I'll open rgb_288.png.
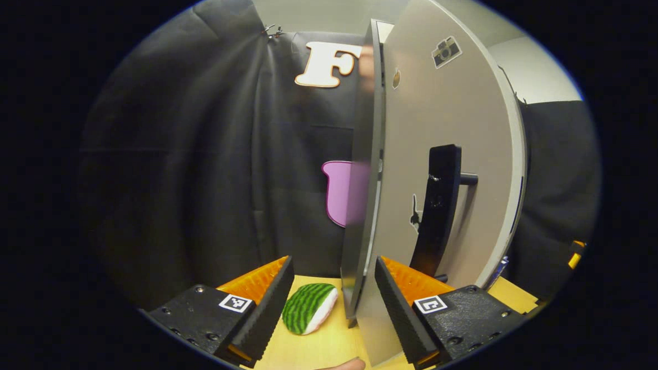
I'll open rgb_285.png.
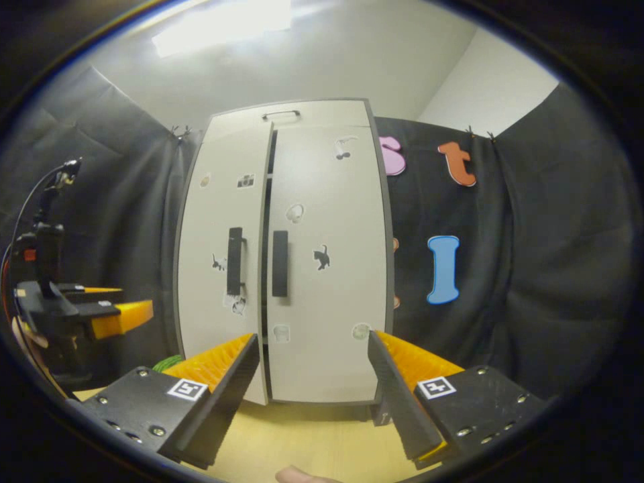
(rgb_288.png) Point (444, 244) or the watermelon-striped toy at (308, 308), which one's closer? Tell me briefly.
Point (444, 244), it seems.
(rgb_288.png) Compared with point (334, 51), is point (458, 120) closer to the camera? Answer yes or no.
Yes
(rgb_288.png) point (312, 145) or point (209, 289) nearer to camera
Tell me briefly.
Point (209, 289), by the look of it.
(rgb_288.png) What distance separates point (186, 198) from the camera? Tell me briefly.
34.5 cm from the camera.
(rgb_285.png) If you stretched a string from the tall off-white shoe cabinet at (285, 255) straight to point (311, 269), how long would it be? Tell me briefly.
Roughly 6.4 cm in a straight line.
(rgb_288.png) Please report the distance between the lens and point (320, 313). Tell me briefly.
40.2 cm or so.
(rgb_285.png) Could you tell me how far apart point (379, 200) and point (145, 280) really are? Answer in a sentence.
I'd say 87.1 cm.
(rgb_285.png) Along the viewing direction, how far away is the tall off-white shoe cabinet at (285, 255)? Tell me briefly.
About 43.6 cm from the camera.
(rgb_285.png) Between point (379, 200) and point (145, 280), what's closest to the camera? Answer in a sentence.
The closer one is point (379, 200).
